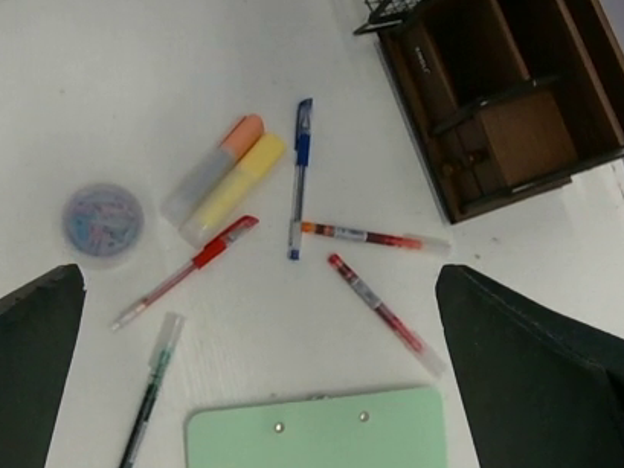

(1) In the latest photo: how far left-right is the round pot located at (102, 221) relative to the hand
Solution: The left/right gap between the gripper fingers and the round pot located at (102, 221) measures 4.5 in to the left.
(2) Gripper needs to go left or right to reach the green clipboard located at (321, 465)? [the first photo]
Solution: With respect to the fingers, the green clipboard located at (321, 465) is located on the right.
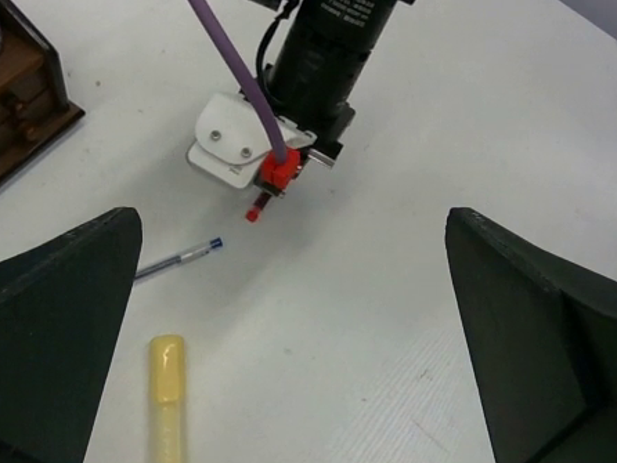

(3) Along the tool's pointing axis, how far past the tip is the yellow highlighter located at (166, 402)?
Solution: The gripper's remaining advance to be level with the yellow highlighter located at (166, 402) is 0.7 in.
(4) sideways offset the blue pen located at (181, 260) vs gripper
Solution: Laterally, the blue pen located at (181, 260) lies away from the gripper tips by 3.8 in to the left.
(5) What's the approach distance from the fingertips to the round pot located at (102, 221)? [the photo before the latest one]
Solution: For the fingertips to be even with the round pot located at (102, 221), the arm must advance 7.5 in.
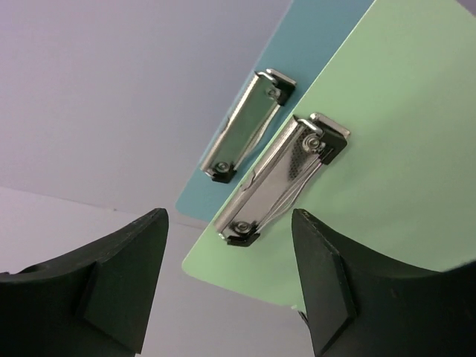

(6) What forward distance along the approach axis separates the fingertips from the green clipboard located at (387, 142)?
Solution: The remaining forward travel before the fingers are even with the green clipboard located at (387, 142) is 0.9 in.
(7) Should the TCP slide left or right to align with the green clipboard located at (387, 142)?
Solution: From the hand's current position, the green clipboard located at (387, 142) is to the right.
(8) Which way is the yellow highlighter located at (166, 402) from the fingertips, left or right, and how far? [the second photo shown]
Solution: Measured sideways from the fingers, the position of the yellow highlighter located at (166, 402) is 3.6 in to the left.
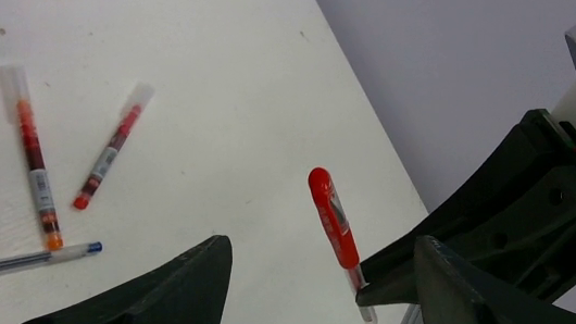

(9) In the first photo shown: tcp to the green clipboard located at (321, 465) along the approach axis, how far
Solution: The remaining forward travel before the fingers are even with the green clipboard located at (321, 465) is 2.8 in.
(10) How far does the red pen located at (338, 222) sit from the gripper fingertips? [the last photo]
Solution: The Euclidean distance from the gripper fingertips to the red pen located at (338, 222) is 1.1 in.
